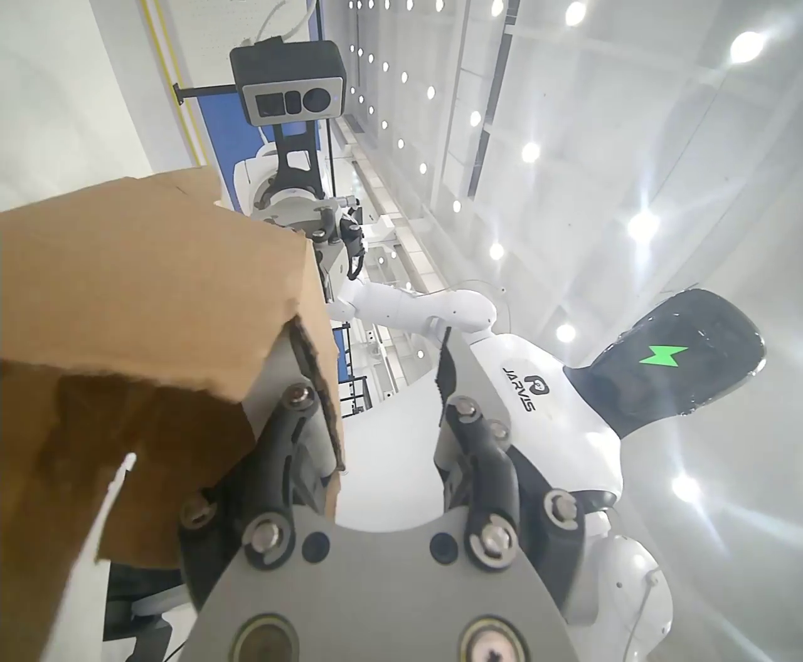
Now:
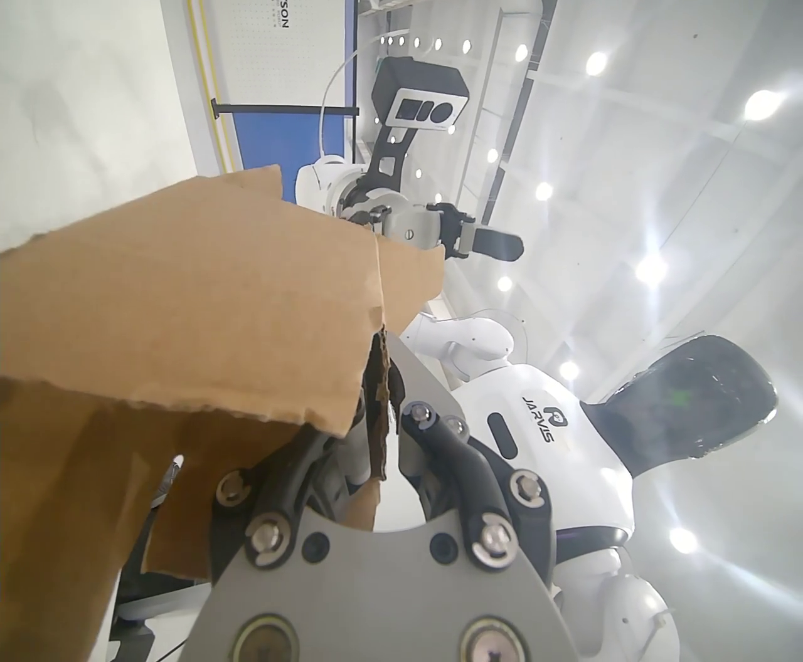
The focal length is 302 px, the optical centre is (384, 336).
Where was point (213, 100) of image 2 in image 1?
[175, 85]
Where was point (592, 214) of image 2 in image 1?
[581, 172]
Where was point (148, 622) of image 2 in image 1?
[164, 615]
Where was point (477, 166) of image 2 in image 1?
[461, 131]
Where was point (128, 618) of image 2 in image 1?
[143, 614]
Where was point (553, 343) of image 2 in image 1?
[548, 307]
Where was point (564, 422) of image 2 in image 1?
[546, 390]
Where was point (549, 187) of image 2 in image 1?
[535, 147]
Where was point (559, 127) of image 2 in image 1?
[541, 83]
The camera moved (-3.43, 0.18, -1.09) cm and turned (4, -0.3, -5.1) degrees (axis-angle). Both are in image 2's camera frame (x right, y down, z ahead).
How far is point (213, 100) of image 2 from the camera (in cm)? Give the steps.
In image 1: (175, 85)
Lens distortion: too large to triangulate
Estimated depth ≈ 223.1 cm
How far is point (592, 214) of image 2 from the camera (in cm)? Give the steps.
In image 1: (581, 172)
Lens distortion: too large to triangulate
Estimated depth ≈ 384.8 cm
